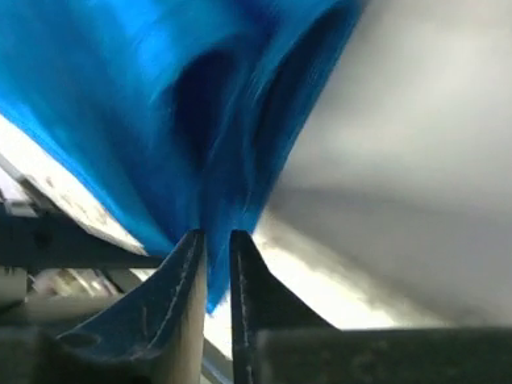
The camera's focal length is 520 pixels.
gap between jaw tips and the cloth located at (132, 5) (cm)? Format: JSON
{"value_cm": 7.7}

